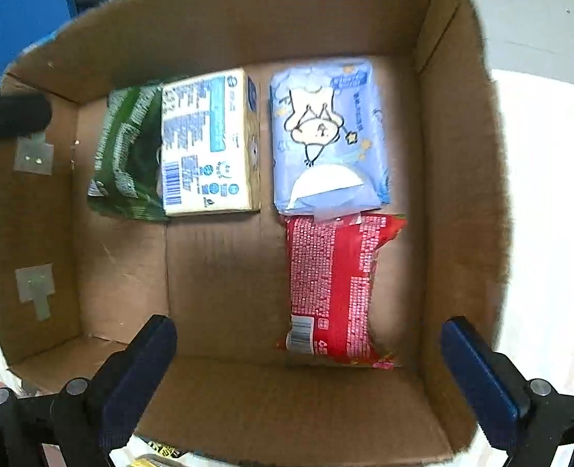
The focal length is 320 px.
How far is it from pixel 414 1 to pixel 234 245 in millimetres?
213

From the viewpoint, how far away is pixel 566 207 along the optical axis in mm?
199

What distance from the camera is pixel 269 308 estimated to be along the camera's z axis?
0.239 m

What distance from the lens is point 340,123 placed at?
0.188 meters

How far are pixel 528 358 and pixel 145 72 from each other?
1.391ft

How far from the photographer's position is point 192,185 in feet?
0.657

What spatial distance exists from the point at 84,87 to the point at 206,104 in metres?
0.146

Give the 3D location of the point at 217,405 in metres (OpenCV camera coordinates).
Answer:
(-0.047, 0.112, 0.182)

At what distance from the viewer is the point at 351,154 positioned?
0.619 ft

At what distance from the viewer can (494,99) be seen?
101 mm

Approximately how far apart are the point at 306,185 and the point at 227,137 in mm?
59

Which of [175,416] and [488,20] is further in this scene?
[488,20]

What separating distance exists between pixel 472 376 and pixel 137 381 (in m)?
0.097

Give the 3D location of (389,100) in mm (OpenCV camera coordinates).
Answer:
(75, -99, 212)

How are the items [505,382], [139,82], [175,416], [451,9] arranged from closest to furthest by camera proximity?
[505,382] → [451,9] → [175,416] → [139,82]

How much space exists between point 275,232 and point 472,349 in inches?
6.80

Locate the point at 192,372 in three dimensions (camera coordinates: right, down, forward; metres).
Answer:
(-0.075, 0.108, 0.223)

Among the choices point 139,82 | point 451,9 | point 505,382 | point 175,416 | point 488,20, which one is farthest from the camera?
point 488,20

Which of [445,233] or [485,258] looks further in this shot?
[445,233]

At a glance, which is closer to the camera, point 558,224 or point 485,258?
point 485,258

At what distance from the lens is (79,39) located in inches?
6.03

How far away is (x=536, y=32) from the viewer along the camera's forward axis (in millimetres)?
637

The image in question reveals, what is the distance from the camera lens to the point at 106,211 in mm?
246
